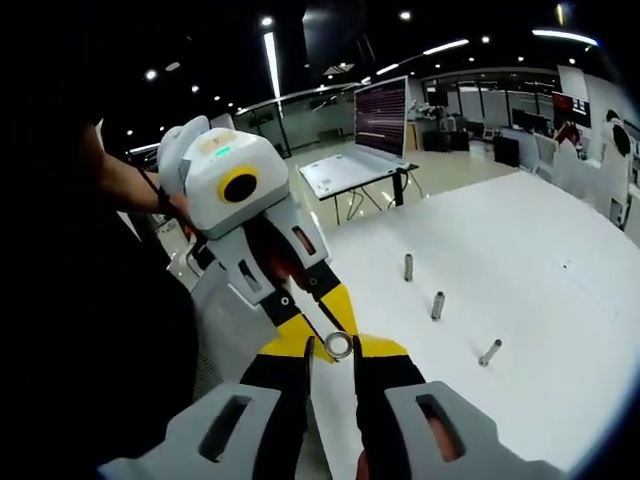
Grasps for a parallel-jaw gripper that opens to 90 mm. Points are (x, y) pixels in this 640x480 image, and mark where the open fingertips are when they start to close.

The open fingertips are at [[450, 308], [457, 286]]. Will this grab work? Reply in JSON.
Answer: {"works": false, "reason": "finger_hits_object"}

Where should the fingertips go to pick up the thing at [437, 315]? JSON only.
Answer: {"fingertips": [[423, 304], [451, 310]]}

